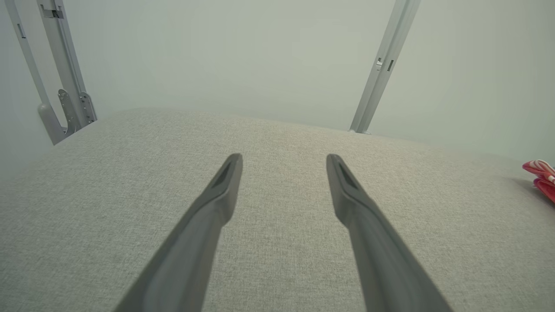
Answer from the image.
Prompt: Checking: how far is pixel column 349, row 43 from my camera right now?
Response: About 64.6 cm

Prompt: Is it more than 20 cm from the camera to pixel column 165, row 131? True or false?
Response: True

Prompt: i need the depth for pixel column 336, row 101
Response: About 74.2 cm

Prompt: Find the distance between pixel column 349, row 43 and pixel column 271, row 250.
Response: About 65.3 cm

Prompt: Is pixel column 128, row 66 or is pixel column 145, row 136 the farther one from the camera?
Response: Pixel column 128, row 66

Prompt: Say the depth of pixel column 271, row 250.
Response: About 20.4 cm

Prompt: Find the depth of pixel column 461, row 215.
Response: About 27.9 cm

